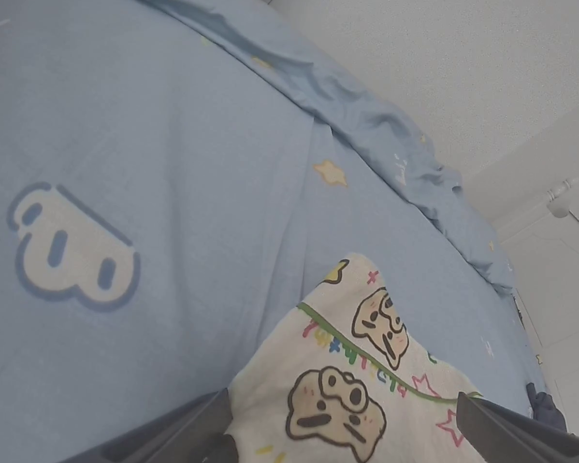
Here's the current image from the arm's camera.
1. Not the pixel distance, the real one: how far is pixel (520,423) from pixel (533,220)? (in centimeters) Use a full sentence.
As the crow flies, pixel (520,423) to pixel (533,220) is 133.4 centimeters.
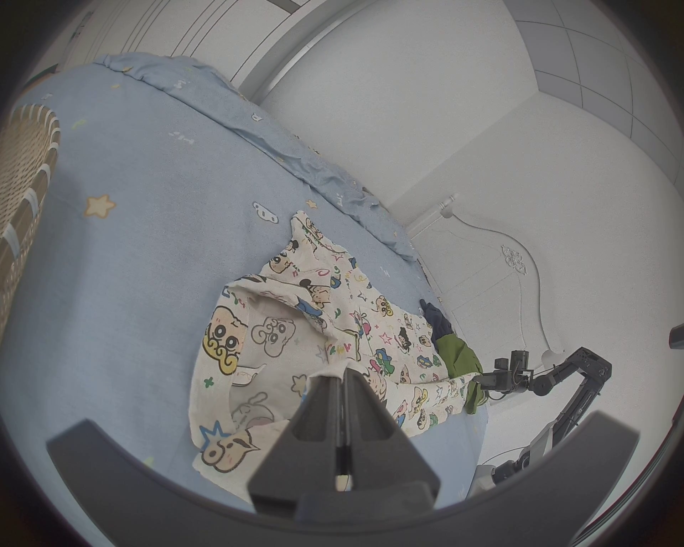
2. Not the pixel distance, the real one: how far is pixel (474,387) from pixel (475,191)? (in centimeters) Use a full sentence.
As the crow flies, pixel (474,387) to pixel (475,191) is 140.2 centimeters.
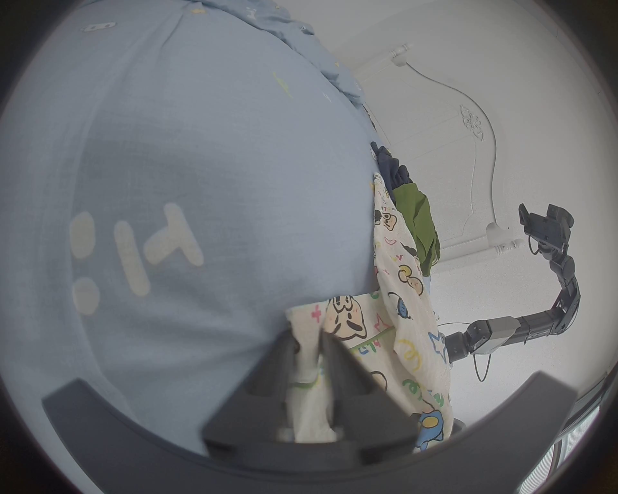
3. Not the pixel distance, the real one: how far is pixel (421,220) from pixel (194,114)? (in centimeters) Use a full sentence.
As the crow flies, pixel (421,220) to pixel (194,114) is 49.9 centimeters.
